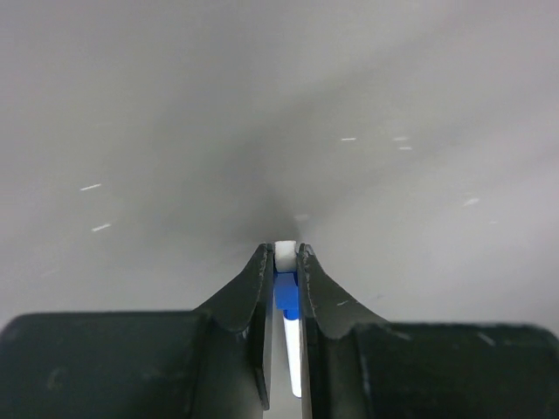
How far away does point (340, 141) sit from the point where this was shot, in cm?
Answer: 13.5
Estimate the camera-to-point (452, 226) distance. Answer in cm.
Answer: 15.6
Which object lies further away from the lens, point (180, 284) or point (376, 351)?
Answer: point (180, 284)
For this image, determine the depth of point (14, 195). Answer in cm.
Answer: 15.2
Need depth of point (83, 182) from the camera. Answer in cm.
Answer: 14.7
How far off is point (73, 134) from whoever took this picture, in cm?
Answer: 13.6
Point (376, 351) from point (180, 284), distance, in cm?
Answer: 16.1
